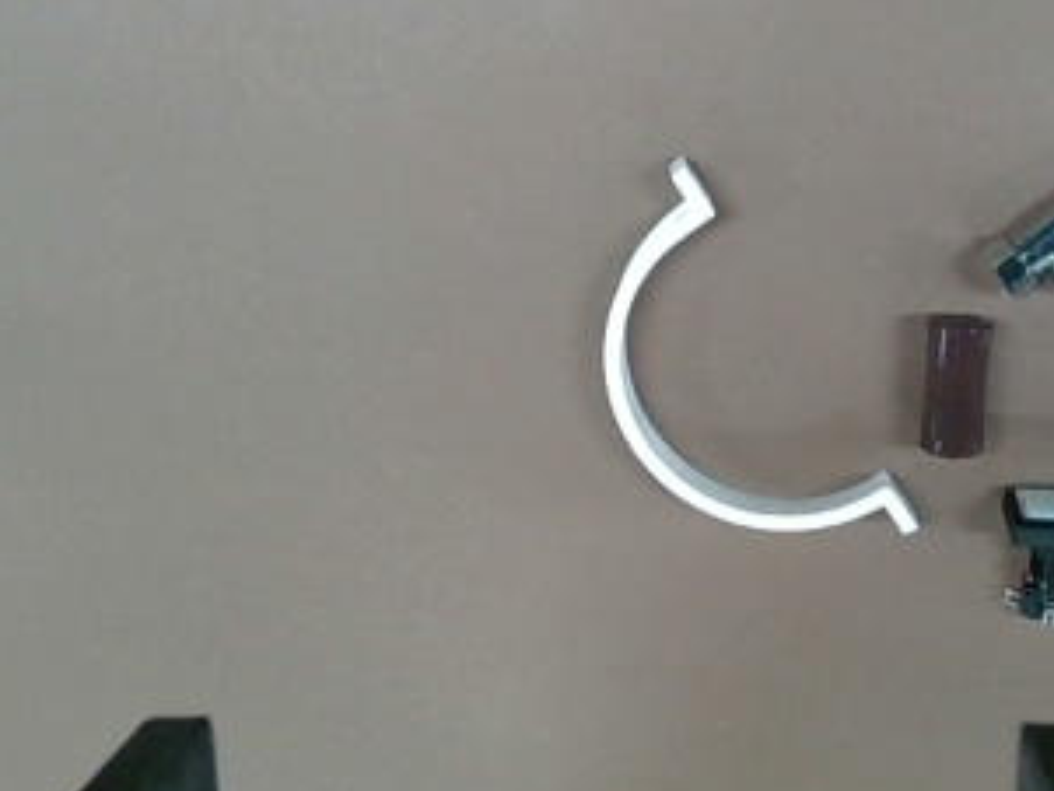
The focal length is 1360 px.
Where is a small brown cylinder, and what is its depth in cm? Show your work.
Pixel: (957, 341)
Endpoints: (948, 457), (960, 317)
Apparent span = √((960 − 948)² + (457 − 317)²) = 141 px
True span ≈ 6.3 cm
Depth = focal length × true span / apparent span = 1360 × 6.3 / 141 = 60.8 cm
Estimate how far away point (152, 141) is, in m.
0.620
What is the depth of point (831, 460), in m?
0.638
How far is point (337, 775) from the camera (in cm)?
68.6
